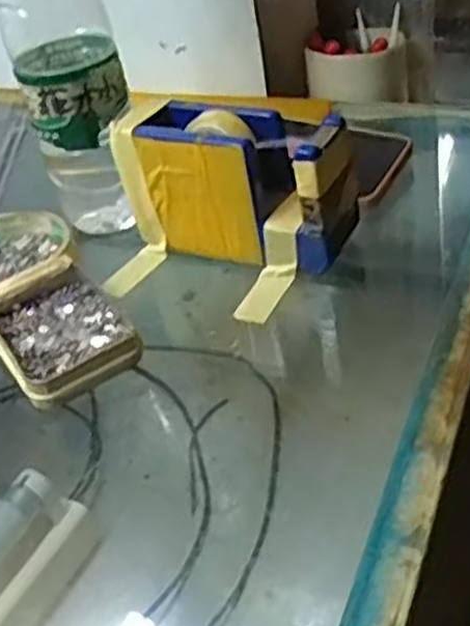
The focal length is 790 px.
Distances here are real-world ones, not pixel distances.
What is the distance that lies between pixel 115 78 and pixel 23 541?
0.284 meters

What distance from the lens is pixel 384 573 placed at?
309mm

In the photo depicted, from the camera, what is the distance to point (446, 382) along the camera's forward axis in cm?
37.4

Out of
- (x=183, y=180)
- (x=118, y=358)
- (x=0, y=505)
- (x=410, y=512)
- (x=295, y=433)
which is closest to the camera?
(x=410, y=512)

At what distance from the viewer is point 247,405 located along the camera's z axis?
2.028 feet

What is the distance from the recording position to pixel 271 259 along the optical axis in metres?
0.457

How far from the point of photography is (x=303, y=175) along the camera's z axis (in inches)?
16.09

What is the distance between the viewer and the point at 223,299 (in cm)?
71.0

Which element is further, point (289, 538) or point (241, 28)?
point (241, 28)

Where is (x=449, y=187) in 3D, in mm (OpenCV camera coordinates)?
(178, -104, 640)

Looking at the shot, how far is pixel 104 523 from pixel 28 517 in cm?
6.7

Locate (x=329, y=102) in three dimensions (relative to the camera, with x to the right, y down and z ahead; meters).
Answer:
(0.075, -0.168, 0.617)

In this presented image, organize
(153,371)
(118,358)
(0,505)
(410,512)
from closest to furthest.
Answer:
(410,512) → (118,358) → (0,505) → (153,371)

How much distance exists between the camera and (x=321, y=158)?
1.339 feet

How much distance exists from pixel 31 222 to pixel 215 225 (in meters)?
0.139

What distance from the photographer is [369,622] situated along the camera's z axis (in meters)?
0.295

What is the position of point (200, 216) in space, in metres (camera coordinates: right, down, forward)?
(-0.020, -0.057, 0.464)

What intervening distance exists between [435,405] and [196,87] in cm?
39.4

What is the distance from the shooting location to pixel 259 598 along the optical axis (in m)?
0.498

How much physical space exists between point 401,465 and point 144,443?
30.1cm

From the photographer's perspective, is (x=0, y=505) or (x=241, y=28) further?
(x=241, y=28)

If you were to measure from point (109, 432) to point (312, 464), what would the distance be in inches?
6.30
